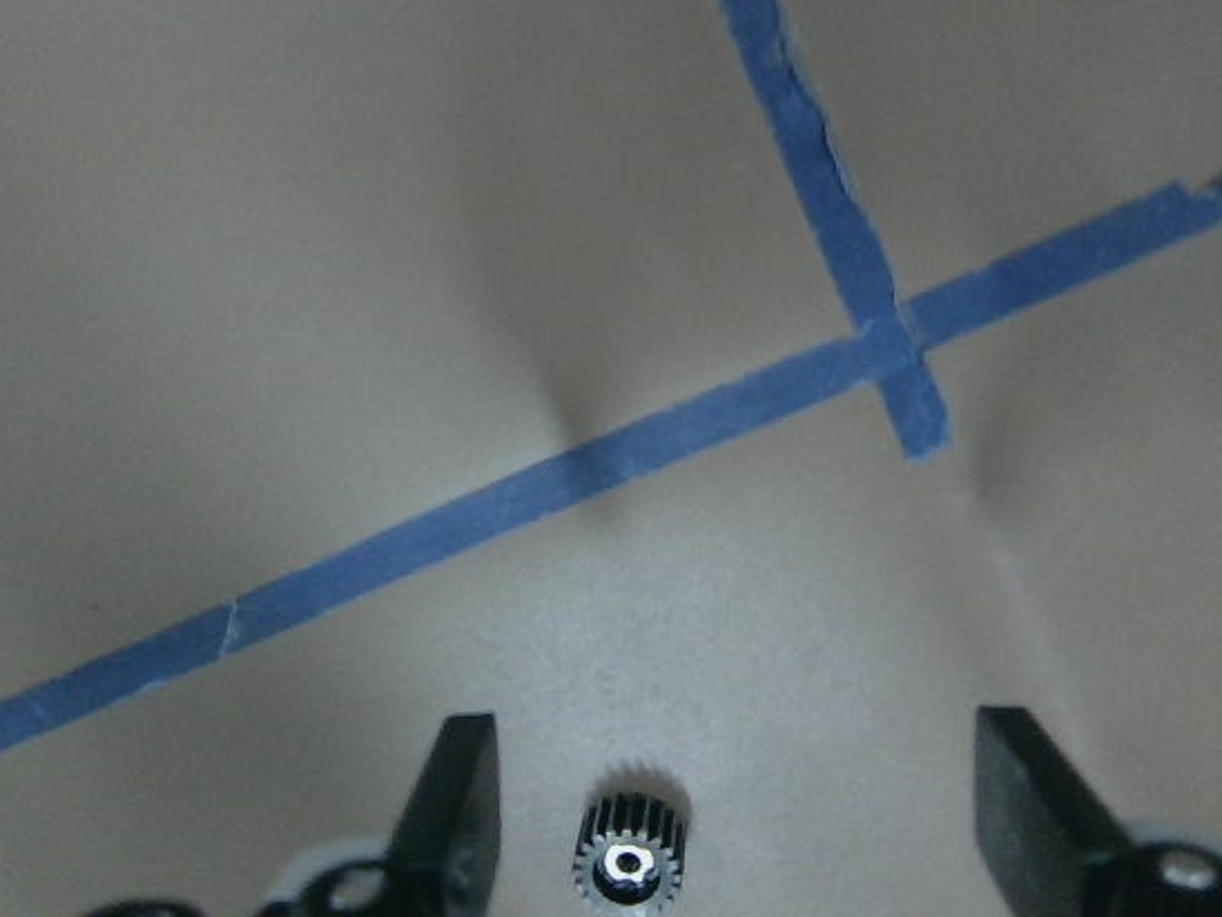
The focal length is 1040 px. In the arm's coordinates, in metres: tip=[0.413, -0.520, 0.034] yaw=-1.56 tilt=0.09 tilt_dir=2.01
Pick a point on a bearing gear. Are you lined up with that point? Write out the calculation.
Bearing gear: pixel (629, 862)
Spot straight below the gripper: (734, 649)
Error right in the picture: about -0.021 m
Error up in the picture: about -0.046 m
Picture right, in the arm's axes = (cos(yaw), sin(yaw)) = (cos(-1.56), sin(-1.56)) = (0.011, -1.000)
Picture up, in the arm's axes = (-sin(yaw), cos(yaw)) = (1.000, 0.011)
Move = error right * picture right + error up * picture up = -0.021 * (0.011, -1.000) + (-0.046) * (1.000, 0.011) = (-0.046, 0.020) m
Target = tip + move = (0.413, -0.520) + (-0.046, 0.020) = (0.367, -0.500) m
Length of the move = sqrt((-0.046)^2 + 0.020^2) = 0.050 m
Lined up (within 0.02 m)? 0.050 >= 0.02, so no
